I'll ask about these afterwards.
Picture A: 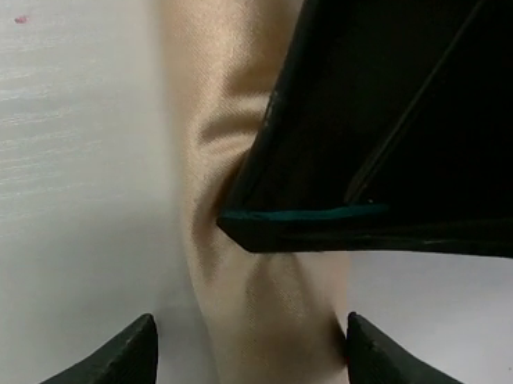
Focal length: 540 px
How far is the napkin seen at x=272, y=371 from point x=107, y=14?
roughly 10.0 cm
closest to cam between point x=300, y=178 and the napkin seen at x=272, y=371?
point x=300, y=178
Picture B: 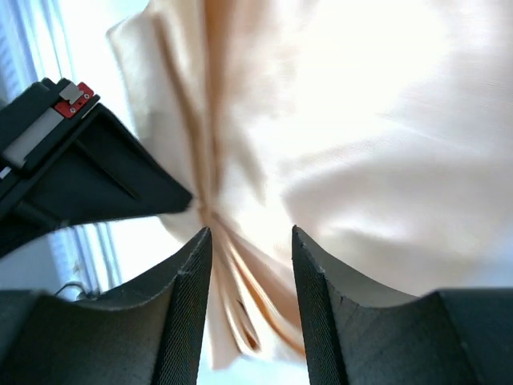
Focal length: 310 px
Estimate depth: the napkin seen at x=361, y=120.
roughly 15.4 cm
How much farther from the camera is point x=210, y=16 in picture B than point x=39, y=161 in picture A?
5.1 cm
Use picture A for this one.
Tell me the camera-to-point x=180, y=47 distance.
roughly 13.3 cm
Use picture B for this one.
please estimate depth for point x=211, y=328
roughly 24.1 cm
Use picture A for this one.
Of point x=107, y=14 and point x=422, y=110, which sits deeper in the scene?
point x=107, y=14
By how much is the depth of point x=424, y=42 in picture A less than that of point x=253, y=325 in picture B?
14.5 cm
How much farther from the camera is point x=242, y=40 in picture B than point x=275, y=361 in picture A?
3.3 cm
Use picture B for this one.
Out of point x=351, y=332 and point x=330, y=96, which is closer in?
point x=351, y=332
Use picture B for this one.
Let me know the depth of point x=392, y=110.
roughly 14.5 cm
